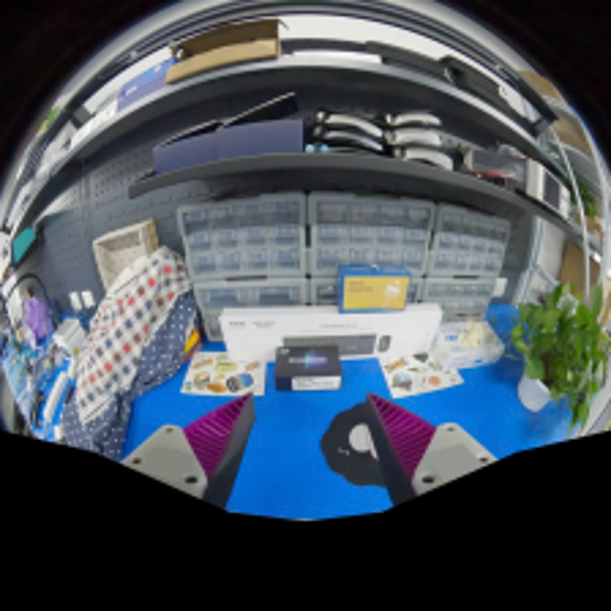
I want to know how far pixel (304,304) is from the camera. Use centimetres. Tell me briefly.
Approximately 57.4 cm.
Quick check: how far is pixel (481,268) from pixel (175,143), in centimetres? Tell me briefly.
Straight line: 80.3 cm.
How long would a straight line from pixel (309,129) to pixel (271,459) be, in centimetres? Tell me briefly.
About 60.8 cm.
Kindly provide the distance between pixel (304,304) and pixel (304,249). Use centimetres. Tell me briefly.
About 13.5 cm, straight-line.
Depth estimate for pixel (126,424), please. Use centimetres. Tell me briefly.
Roughly 37.6 cm.
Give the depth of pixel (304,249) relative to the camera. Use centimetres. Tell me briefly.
Close to 50.9 cm.
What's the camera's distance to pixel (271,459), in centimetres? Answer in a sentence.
Its depth is about 36.9 cm.
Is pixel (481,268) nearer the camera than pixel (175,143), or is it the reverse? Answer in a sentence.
Pixel (175,143) is in front.
